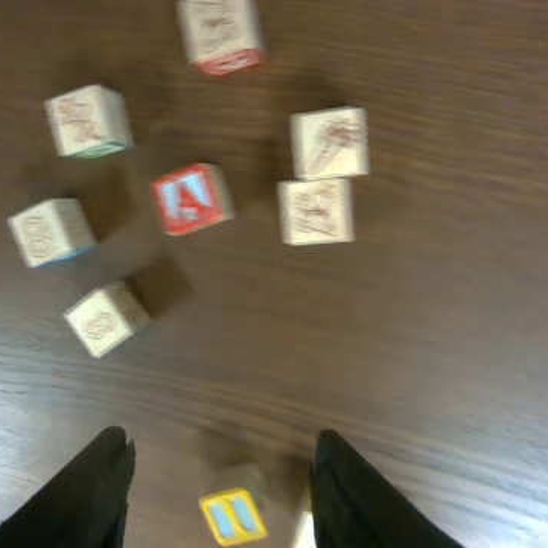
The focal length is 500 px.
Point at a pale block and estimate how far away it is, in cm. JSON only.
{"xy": [329, 131], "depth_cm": 23.1}
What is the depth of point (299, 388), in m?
0.285
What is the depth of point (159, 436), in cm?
31.1
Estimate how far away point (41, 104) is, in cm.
29.5
